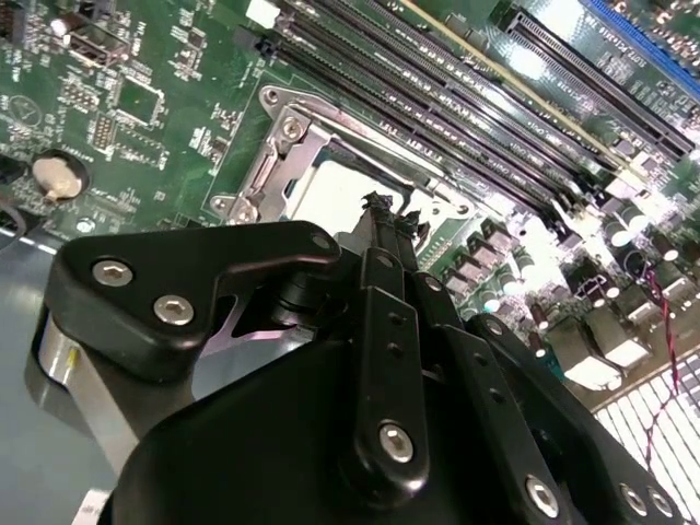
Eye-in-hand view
Query: Measure how far the surface at [193, 76] and the surface at [278, 266] are from each other. Report lengths in cm. Return JSON.
Result: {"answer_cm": 11}
Query: Quick one: the surface at [193, 76] or the surface at [316, 230], which is farther out from the camera? Return JSON.
Result: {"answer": "surface at [193, 76]"}
Query: how far away is the surface at [515, 264] from the surface at [224, 107]
Report lengths in cm. Return JSON.
Result: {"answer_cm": 15}
Query: what is distance of the surface at [376, 432] to the camera
Report lengths in cm. Return JSON.
Result: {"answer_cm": 6}
Query: quick check: the surface at [515, 264] or the surface at [224, 107] closer to cam? Return JSON.
Result: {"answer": "surface at [224, 107]"}
Query: please estimate depth for the surface at [278, 266]
Report lengths in cm. Return JSON.
Result: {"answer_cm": 10}
Query: Please tell me the depth of the surface at [423, 431] as seen from the camera. Report lengths in cm. Return JSON.
Result: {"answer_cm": 7}
